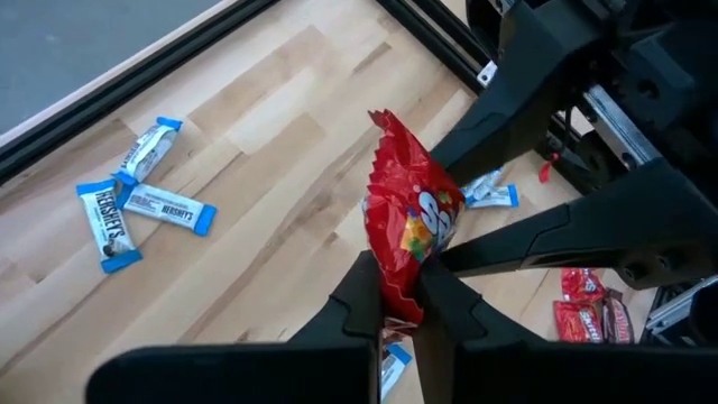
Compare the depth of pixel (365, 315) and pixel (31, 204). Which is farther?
I'd go with pixel (31, 204).
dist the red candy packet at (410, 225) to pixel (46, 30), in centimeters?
They're about 164.8 centimetres apart.
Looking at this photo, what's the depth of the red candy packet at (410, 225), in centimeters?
About 9.4 centimetres.
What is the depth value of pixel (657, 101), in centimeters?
Depth: 10.5 centimetres.
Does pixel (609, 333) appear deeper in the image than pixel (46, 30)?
No.
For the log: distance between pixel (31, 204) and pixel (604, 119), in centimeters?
Looks like 46.9 centimetres.
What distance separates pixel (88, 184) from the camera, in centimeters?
I'd estimate 37.0 centimetres.
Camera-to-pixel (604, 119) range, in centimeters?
Somewhere near 12.3 centimetres.
